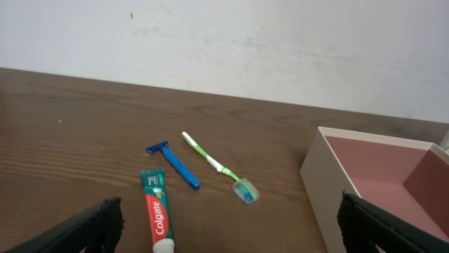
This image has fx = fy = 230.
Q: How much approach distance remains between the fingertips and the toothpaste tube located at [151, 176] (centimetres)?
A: Approximately 18 cm.
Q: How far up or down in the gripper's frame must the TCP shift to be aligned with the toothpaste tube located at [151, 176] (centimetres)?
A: 13 cm down.
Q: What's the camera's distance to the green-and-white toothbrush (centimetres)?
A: Approximately 32 cm.
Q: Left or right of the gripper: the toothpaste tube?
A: Left.
